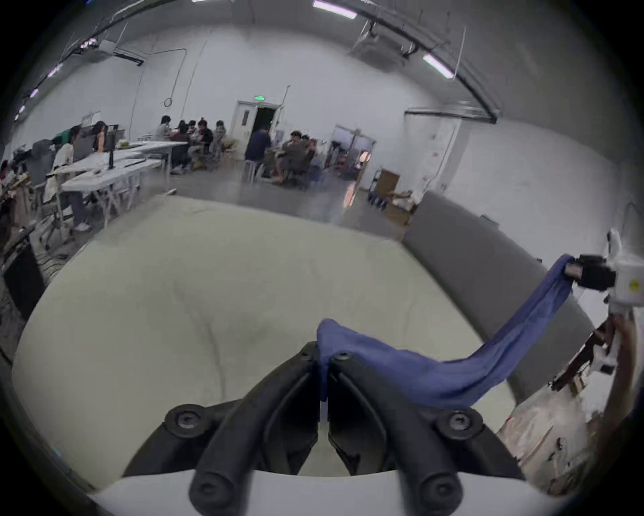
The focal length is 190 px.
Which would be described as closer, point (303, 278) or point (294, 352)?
point (294, 352)

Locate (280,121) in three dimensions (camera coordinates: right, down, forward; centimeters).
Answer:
(-138.5, -460.1, 524.7)

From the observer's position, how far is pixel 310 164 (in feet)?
13.26

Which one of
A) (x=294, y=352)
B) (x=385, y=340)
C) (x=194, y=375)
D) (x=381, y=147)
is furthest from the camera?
(x=381, y=147)

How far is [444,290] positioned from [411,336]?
592 millimetres

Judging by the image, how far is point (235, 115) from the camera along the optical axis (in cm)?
476.5

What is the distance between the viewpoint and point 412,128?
600.6cm

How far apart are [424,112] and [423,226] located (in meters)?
6.56

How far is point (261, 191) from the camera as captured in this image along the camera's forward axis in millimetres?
3353

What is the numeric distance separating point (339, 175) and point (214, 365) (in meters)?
7.37

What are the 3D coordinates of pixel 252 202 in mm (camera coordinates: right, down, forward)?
(-1078, -860, 2747)

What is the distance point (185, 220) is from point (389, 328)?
3.585 feet

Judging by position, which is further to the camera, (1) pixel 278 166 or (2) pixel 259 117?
(2) pixel 259 117

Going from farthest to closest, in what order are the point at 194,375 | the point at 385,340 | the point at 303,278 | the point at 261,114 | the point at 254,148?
the point at 261,114 > the point at 254,148 > the point at 303,278 > the point at 385,340 > the point at 194,375

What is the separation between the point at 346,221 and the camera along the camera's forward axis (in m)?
3.39

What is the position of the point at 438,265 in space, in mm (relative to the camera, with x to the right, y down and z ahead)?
(781, 50, 1137)

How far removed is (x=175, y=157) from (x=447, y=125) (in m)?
9.20

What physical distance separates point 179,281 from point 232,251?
0.27m

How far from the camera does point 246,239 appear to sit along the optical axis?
868 millimetres

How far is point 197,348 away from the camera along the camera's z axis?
15.00 inches

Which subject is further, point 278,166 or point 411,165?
point 411,165

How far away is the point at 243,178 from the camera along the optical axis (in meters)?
3.81

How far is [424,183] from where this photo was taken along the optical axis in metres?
6.91
